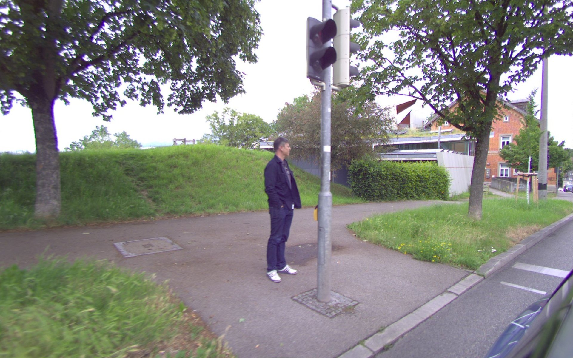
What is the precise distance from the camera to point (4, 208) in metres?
6.24

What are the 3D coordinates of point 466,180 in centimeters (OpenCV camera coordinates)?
(1485, 37, 2391)

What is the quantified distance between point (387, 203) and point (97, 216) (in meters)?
10.3

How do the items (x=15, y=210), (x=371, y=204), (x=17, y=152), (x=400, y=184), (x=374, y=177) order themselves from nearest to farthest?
(x=15, y=210)
(x=17, y=152)
(x=371, y=204)
(x=374, y=177)
(x=400, y=184)

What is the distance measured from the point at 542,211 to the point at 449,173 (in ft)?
30.3

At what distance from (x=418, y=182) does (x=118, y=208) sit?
14.9m

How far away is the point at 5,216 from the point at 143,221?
8.54 feet

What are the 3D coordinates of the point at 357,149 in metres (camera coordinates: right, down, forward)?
(4.30, -1.46, 17.03)

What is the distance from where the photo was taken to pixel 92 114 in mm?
9799

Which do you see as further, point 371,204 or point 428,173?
point 428,173

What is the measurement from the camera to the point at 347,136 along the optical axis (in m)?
13.9

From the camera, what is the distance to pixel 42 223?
6.13 metres

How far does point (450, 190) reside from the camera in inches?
781

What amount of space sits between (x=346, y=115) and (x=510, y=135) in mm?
33371

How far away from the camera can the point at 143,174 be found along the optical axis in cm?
999

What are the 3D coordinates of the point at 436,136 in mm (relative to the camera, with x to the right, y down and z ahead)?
(15923, -3905, 30697)

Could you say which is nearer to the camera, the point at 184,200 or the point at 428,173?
the point at 184,200

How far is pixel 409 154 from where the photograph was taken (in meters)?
21.6

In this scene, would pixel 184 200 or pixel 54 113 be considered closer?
pixel 54 113

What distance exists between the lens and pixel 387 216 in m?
8.10

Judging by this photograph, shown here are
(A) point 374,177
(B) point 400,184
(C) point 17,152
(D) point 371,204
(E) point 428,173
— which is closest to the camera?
(C) point 17,152

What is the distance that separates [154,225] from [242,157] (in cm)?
763

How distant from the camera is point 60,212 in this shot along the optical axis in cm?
661
